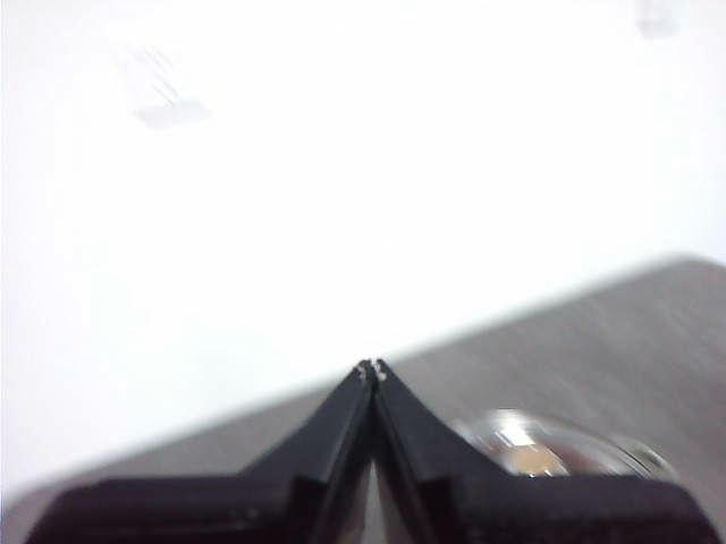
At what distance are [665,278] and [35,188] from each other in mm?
1077

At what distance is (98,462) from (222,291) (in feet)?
1.095

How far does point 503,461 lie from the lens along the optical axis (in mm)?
527

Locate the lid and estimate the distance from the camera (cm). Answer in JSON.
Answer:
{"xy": [556, 443], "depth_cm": 54.3}

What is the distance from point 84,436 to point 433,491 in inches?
34.26

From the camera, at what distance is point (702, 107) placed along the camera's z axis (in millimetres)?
966

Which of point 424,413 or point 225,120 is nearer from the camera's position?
point 424,413

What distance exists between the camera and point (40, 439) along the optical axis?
76.0 cm

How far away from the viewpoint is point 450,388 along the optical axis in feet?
2.726

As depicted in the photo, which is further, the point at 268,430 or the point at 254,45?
the point at 268,430

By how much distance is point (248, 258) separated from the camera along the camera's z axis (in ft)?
2.528

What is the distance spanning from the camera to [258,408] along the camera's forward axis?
883 mm

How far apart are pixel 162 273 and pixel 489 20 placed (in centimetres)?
61.0

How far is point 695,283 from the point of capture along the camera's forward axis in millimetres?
999

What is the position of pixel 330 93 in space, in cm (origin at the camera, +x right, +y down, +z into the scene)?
(-5.8, -25.6, 73.5)

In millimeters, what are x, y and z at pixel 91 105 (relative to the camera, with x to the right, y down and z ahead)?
(-340, -203, 630)

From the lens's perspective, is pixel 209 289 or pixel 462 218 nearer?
pixel 209 289

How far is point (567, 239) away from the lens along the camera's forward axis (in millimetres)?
979
